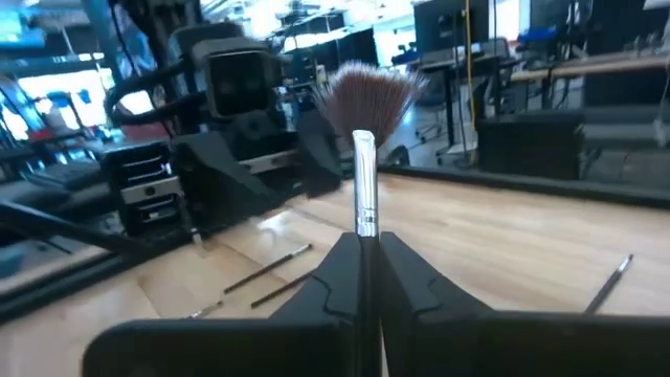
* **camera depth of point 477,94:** 125.6 in
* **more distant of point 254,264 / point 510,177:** point 510,177
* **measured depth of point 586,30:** 109.0 in
